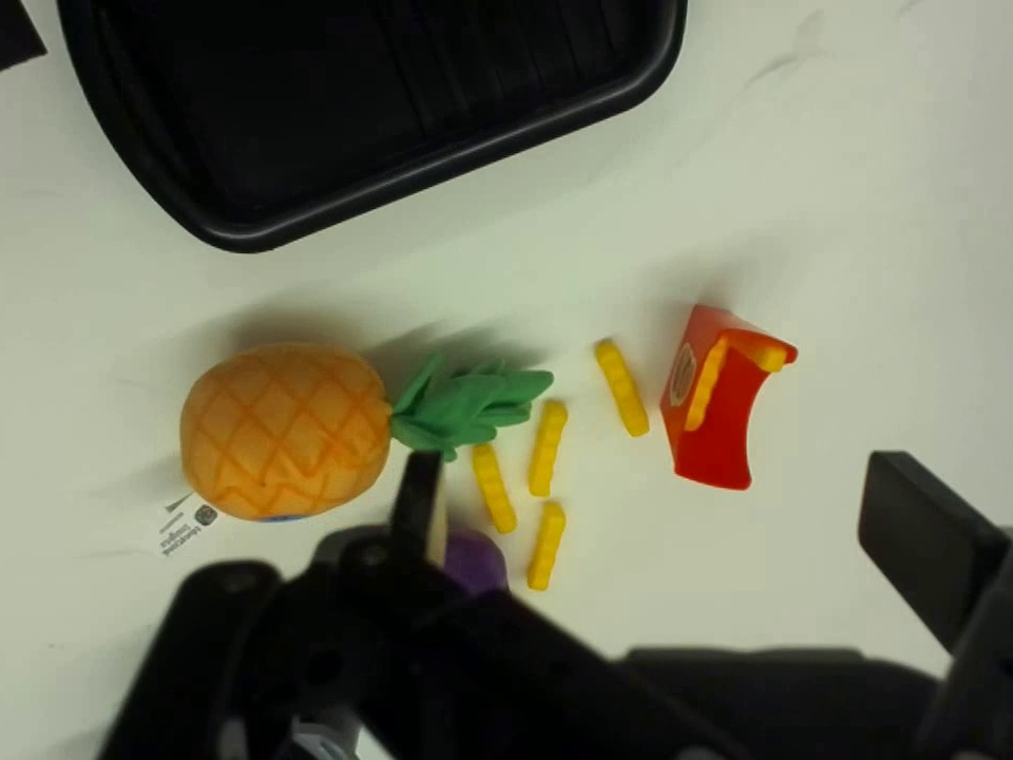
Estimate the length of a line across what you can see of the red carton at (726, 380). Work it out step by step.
Physical size ≈ 7.6 cm
Edges: (690, 479), (747, 325)
Size in the image = sqrt((747 - 690)^2 + (479 - 325)^2) = 164 px
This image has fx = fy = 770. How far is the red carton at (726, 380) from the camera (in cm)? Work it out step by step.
Distance from the camera = focal length * physical size / size in the image = 770 * 7.6 / 164 = 35.7 cm
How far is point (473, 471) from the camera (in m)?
0.422
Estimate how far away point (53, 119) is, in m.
0.359
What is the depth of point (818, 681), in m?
0.092
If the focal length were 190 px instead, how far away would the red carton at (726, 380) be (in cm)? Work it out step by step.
Distance from the camera = focal length * physical size / size in the image = 190 * 7.6 / 164 = 8.8 cm
